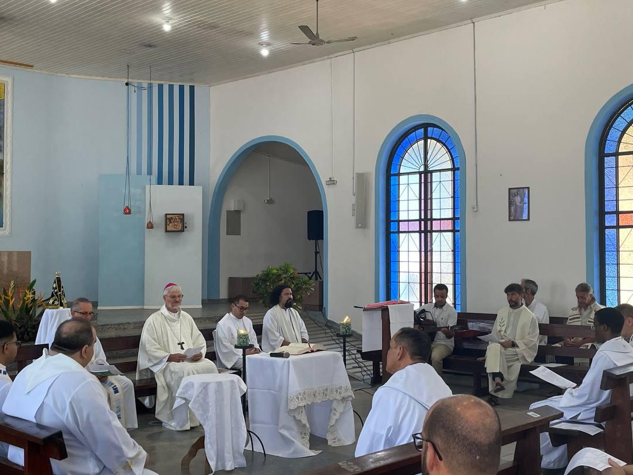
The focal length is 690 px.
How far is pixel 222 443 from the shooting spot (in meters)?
5.19

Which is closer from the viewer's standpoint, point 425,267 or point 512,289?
point 512,289

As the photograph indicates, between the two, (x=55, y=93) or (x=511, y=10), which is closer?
(x=511, y=10)

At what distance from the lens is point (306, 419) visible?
5.66 metres

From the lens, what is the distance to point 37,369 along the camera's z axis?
11.1 feet

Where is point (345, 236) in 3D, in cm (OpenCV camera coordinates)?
(46, -1, 1091)

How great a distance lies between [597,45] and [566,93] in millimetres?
657

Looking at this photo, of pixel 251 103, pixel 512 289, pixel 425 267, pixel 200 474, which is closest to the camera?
pixel 200 474

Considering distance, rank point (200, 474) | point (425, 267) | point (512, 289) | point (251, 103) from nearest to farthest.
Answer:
1. point (200, 474)
2. point (512, 289)
3. point (425, 267)
4. point (251, 103)

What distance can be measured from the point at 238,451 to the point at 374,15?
623 centimetres

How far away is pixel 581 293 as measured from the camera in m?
7.81

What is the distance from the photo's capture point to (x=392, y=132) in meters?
10.2

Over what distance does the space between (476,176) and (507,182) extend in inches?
18.2

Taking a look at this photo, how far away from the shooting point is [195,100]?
12.8 meters

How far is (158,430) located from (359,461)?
4205mm

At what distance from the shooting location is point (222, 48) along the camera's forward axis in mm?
10681

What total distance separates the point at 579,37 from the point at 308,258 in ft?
27.4

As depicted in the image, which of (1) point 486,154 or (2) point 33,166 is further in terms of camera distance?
(2) point 33,166

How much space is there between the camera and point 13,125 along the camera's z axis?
37.0ft

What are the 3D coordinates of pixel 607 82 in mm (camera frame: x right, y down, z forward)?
(3492, -1858, 8147)

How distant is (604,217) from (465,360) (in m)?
2.52

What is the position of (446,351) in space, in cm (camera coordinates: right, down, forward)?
(154, 136, 816)

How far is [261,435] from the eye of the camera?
5.69 m
